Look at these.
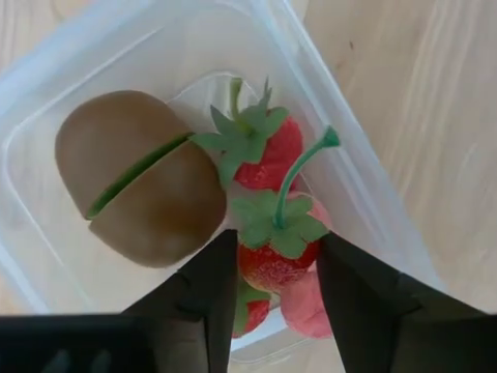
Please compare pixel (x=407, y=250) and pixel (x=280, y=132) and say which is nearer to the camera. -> Pixel (x=280, y=132), I think.
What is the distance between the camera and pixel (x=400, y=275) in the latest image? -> I'd say 7.3 cm.
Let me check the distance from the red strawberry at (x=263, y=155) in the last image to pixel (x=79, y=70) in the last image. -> My estimate is 9.5 cm.
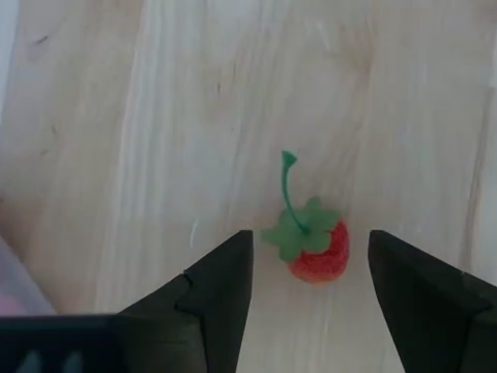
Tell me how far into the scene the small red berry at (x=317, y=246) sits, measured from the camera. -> It's 11.6 cm away.
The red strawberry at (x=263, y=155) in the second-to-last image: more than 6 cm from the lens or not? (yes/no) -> yes
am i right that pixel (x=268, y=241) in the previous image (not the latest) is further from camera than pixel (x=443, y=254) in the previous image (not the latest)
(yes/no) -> no
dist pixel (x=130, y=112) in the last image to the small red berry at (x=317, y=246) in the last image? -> I'd say 8.9 cm.
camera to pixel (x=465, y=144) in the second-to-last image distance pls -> It's about 13.8 cm away.
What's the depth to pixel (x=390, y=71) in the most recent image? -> Its depth is about 12.6 cm.
